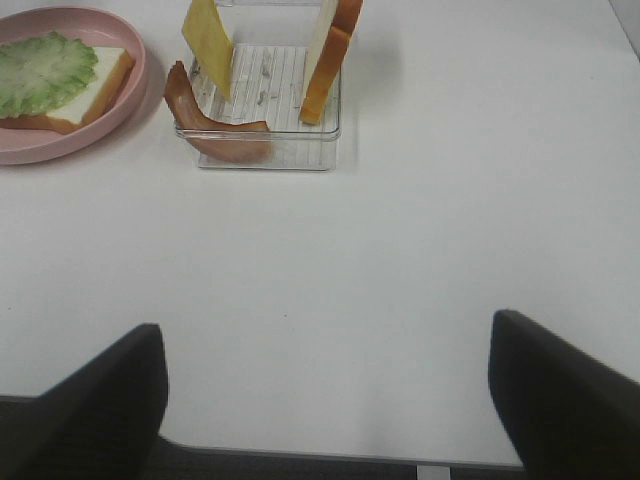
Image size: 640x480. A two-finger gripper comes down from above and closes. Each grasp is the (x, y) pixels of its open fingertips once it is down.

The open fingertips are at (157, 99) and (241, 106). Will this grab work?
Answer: Yes

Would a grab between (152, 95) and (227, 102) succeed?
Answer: Yes

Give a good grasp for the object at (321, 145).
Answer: [[152, 100], [245, 107]]

